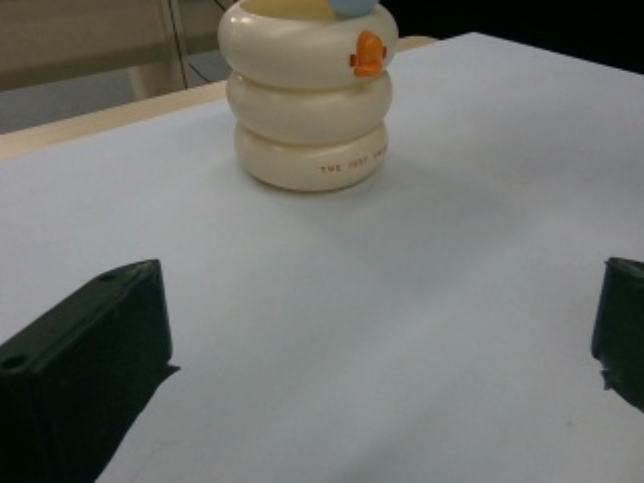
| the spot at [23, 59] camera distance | 132.8 cm |
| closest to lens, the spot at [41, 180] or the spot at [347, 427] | the spot at [347, 427] |
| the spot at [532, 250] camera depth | 23.7 cm |
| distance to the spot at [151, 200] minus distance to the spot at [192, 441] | 11.9 cm |
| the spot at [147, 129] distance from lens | 35.6 cm |
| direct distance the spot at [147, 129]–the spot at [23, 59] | 130.7 cm |
